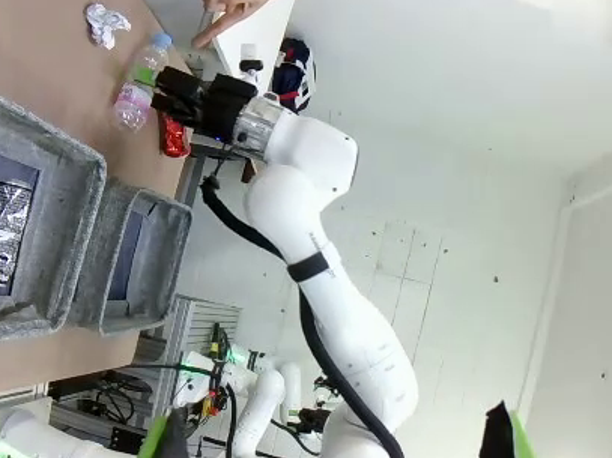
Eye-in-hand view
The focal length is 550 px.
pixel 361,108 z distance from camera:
3.7 m
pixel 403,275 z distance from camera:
3.7 m
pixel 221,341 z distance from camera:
2.4 m
